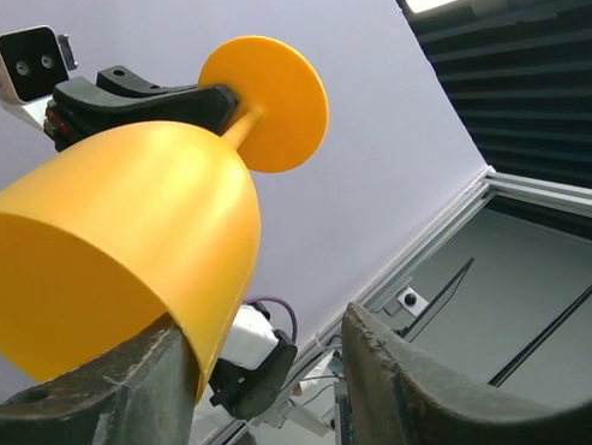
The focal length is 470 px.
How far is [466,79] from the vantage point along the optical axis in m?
3.173

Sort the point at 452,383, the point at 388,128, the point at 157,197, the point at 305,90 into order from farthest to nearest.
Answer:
1. the point at 388,128
2. the point at 305,90
3. the point at 157,197
4. the point at 452,383

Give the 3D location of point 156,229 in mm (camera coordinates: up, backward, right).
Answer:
(-2, -123, -37)

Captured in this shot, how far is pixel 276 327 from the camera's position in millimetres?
876

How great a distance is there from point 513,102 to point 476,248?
130.2 cm

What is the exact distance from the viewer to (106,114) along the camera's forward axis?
0.273 metres

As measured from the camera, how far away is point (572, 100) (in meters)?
2.631

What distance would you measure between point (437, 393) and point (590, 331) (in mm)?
3376

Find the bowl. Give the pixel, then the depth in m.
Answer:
(127,247), 0.113 m

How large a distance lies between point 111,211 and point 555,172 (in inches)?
140.63

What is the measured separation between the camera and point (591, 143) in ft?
9.079

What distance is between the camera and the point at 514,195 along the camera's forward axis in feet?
2.937

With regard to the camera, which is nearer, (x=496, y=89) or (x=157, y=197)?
(x=157, y=197)

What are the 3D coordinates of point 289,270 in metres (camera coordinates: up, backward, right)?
(-0.087, -0.863, -0.012)

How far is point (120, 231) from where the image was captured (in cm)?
11.4

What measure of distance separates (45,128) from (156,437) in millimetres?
259

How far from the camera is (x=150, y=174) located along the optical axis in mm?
137

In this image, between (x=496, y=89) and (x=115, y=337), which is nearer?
(x=115, y=337)
